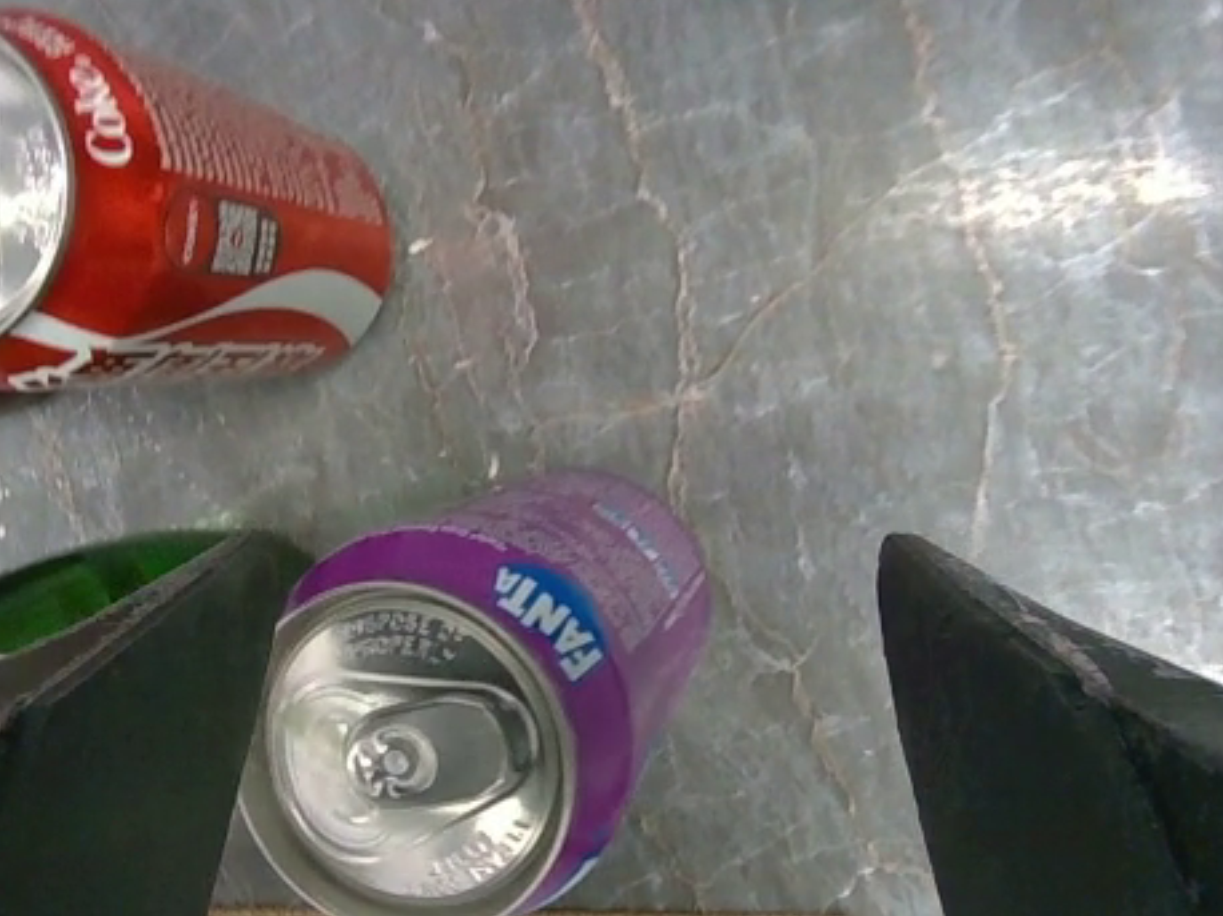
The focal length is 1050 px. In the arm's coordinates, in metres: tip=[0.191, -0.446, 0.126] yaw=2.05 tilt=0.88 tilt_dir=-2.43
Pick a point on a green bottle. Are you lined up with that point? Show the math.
Green bottle: pixel (94, 580)
Spot straight below the gripper: (696, 487)
Gap right in the image ~ -0.113 m
Gap up in the image ~ -0.013 m
Image right, in the arm's axes = (cos(yaw), sin(yaw)) = (cos(2.05), sin(2.05)) = (-0.461, 0.887)
Image up, in the arm's axes = (-sin(yaw), cos(yaw)) = (-0.887, -0.461)
Move = gap right * image right + gap up * image up = -0.113 * (-0.461, 0.887) + (-0.013) * (-0.887, -0.461) = (0.064, -0.094) m
Goal = tip + move = (0.191, -0.446) + (0.064, -0.094) = (0.255, -0.540) m
Length of the move = sqrt(0.064**2 + (-0.094)**2) = 0.114 m
Lined up (within 0.02 m)? 0.114 >= 0.02, so no
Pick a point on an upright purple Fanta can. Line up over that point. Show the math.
Upright purple Fanta can: pixel (452, 730)
Spot straight below the gripper: (696, 487)
Gap right in the image ~ -0.017 m
Gap up in the image ~ -0.024 m
Image right, in the arm's axes = (cos(yaw), sin(yaw)) = (cos(2.05), sin(2.05)) = (-0.461, 0.887)
Image up, in the arm's axes = (-sin(yaw), cos(yaw)) = (-0.887, -0.461)
Move = gap right * image right + gap up * image up = -0.017 * (-0.461, 0.887) + (-0.024) * (-0.887, -0.461) = (0.029, -0.004) m
Goal = tip + move = (0.191, -0.446) + (0.029, -0.004) = (0.220, -0.450) m
Length of the move = sqrt(0.029**2 + (-0.004)**2) = 0.029 m
Lined up before the move (within 0.02 m)? 0.029 >= 0.02, so no
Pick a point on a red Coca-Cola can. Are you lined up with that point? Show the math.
Red Coca-Cola can: pixel (68, 196)
Spot straight below the gripper: (696, 487)
Gap right in the image ~ -0.078 m
Gap up in the image ~ 0.055 m
Image right, in the arm's axes = (cos(yaw), sin(yaw)) = (cos(2.05), sin(2.05)) = (-0.461, 0.887)
Image up, in the arm's axes = (-sin(yaw), cos(yaw)) = (-0.887, -0.461)
Move = gap right * image right + gap up * image up = -0.078 * (-0.461, 0.887) + 0.055 * (-0.887, -0.461) = (-0.013, -0.095) m
Goal = tip + move = (0.191, -0.446) + (-0.013, -0.095) = (0.178, -0.541) m
Length of the move = sqrt((-0.013)**2 + (-0.095)**2) = 0.096 m
Lined up (within 0.02 m)? 0.096 >= 0.02, so no
